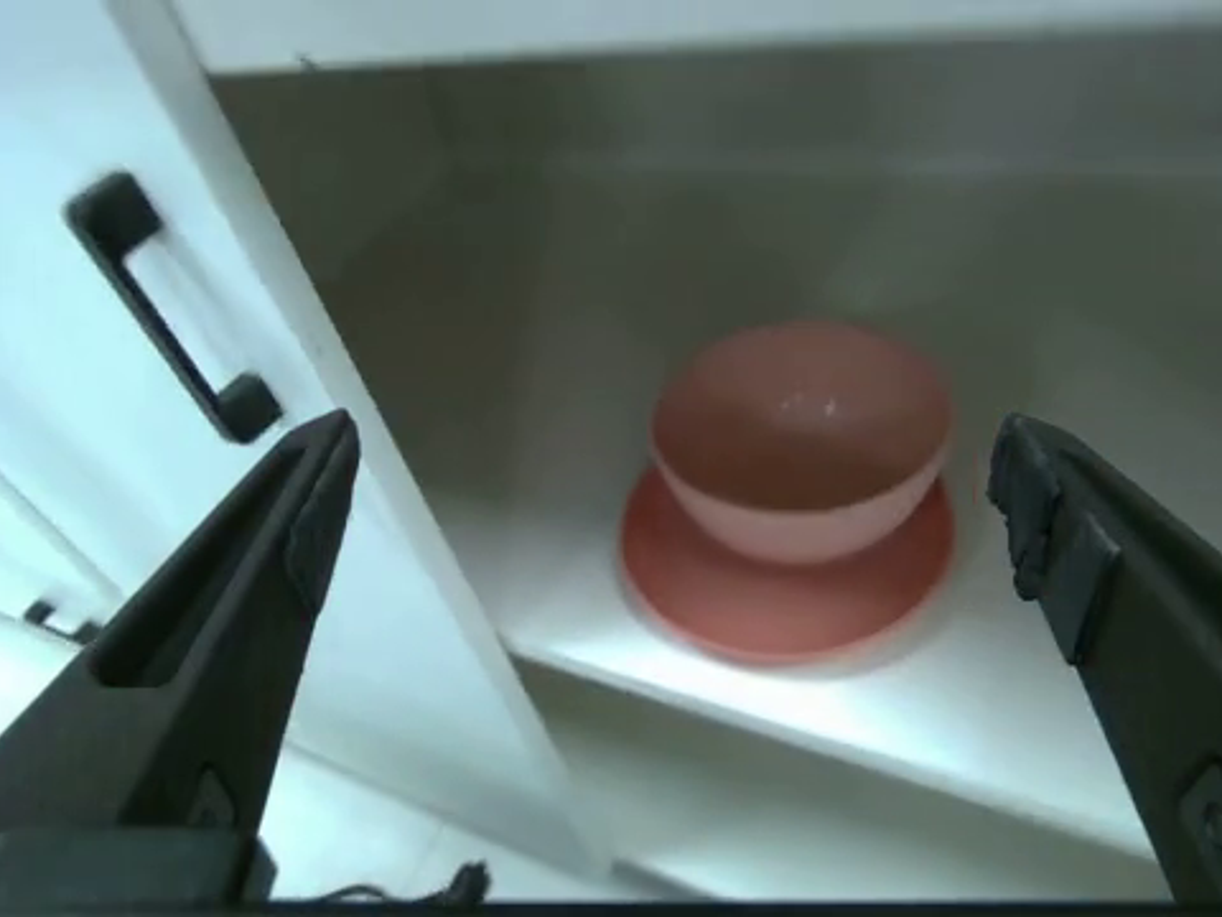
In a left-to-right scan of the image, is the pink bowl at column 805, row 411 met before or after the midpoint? after
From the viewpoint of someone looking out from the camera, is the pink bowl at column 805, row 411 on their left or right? right
